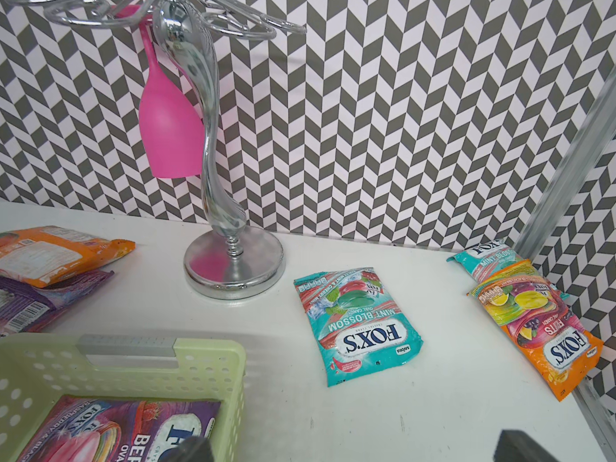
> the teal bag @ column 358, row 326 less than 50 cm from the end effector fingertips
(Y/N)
Y
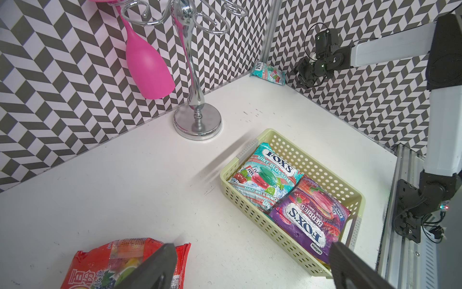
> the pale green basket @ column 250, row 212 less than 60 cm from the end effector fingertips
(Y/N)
Y
